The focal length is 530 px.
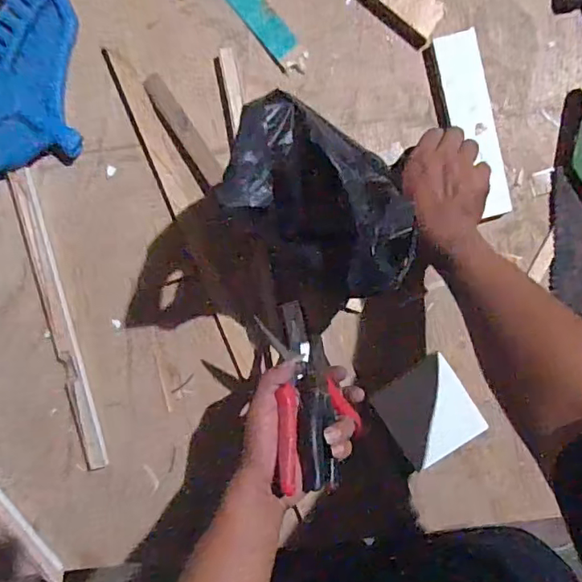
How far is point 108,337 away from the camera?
2.067ft

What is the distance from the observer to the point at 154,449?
0.633m

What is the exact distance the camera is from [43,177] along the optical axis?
620 mm

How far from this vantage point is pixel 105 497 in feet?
2.078

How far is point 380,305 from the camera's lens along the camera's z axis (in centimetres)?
61.3

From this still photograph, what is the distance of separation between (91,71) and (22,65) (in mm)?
65

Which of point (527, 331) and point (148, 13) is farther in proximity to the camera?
point (148, 13)

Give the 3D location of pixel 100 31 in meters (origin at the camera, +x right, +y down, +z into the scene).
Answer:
(-0.198, -0.271, 0.607)

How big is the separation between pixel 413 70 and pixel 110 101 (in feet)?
1.089

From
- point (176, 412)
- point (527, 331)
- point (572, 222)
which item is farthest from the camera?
point (176, 412)

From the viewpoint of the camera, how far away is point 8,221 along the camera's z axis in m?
0.628

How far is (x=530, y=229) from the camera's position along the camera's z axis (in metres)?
0.594

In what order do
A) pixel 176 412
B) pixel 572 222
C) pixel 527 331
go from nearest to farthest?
pixel 527 331
pixel 572 222
pixel 176 412

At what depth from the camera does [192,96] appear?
606 mm

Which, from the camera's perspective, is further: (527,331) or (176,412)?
(176,412)

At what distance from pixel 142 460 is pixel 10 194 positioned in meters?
0.331

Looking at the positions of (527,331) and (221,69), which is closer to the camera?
(527,331)

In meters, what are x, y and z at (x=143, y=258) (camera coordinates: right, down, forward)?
(-0.164, -0.034, 0.626)

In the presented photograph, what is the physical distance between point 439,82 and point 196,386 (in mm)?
437

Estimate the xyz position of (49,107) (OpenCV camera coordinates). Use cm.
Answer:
(-25.3, -19.2, 61.1)

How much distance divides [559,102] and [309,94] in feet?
0.921

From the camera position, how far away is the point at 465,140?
0.557m

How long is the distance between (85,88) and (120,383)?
32.3cm
